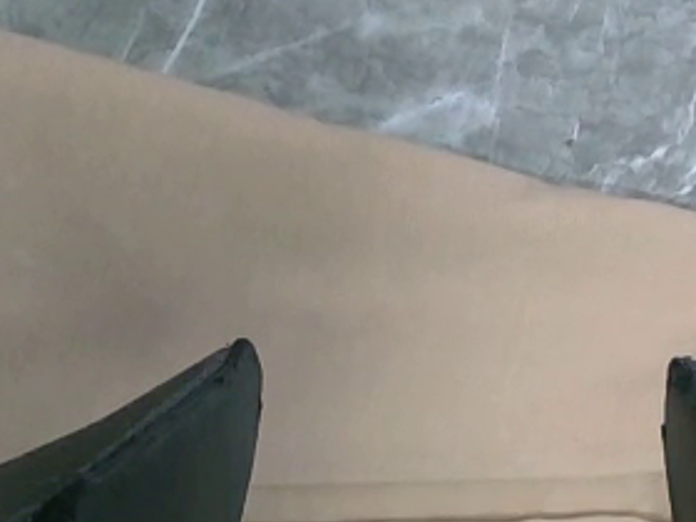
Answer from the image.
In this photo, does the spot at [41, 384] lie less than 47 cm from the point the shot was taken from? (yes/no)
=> yes
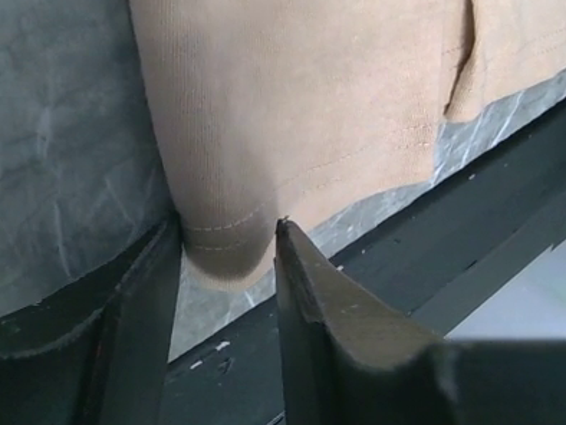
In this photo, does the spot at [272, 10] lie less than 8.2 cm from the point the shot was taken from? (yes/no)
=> no
